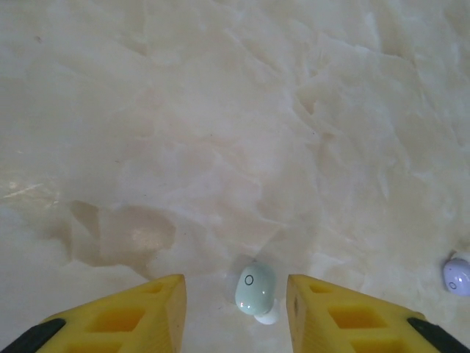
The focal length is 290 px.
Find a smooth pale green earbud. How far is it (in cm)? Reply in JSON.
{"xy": [257, 282], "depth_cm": 12.6}
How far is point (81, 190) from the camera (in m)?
0.106
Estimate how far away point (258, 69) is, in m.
0.142
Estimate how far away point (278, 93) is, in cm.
14.5
